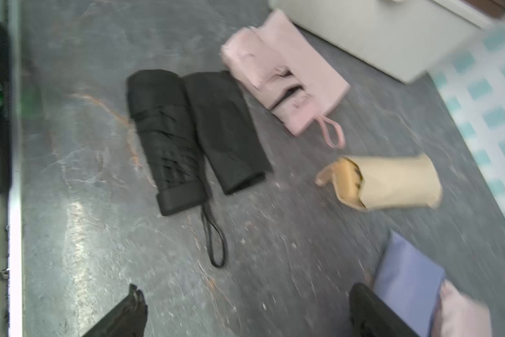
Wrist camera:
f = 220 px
Not the length, the width: how wide is the beige umbrella located at [389, 183] in m? No need to be exact. Use a full sentence. Answer: The true width of the beige umbrella located at [389, 183] is 0.07 meters.
The black umbrella located at [167, 137] — depth in m? No need to be exact. Use a full sentence. Answer: The black umbrella located at [167, 137] appears at a camera distance of 0.24 meters.
Need the beige umbrella located at [389, 183]'s length. Report lengths in m. No need to be exact. Use a full sentence. Answer: From one end to the other, the beige umbrella located at [389, 183] is roughly 0.19 meters.
